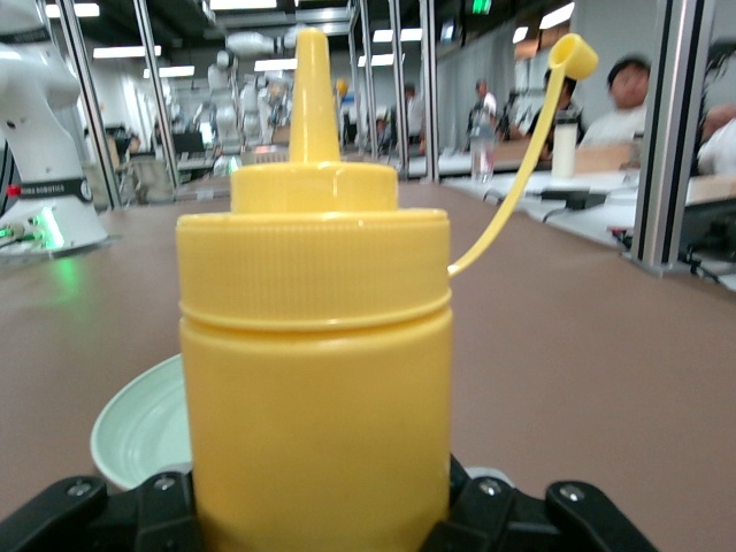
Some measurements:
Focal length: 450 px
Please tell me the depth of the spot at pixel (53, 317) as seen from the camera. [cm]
Depth: 55.2 cm.
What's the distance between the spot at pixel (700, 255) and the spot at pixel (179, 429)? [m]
Approximately 0.662 m.
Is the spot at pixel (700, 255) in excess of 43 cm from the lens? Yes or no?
yes
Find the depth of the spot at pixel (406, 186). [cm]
The camera is 158.0 cm from the spot at pixel (406, 186).
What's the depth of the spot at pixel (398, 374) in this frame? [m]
0.084 m or so.
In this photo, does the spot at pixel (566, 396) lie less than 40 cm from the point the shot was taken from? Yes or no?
yes
